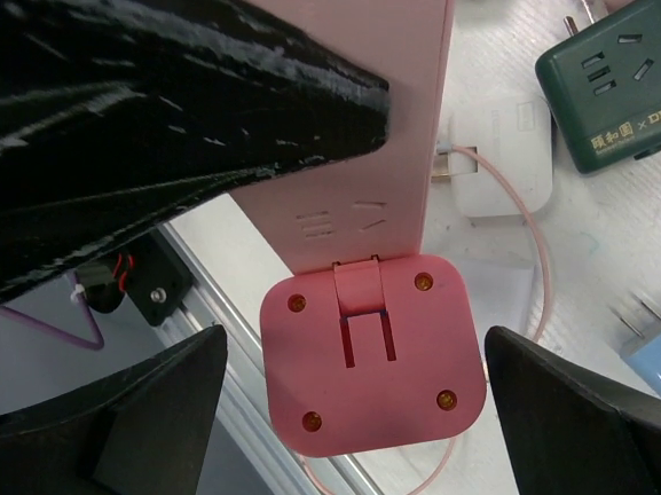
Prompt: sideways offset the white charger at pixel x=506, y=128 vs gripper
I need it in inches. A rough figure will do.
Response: right by 3 in

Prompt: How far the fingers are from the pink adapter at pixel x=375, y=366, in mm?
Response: around 20 mm

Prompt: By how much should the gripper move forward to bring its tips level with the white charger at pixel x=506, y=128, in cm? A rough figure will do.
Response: around 14 cm

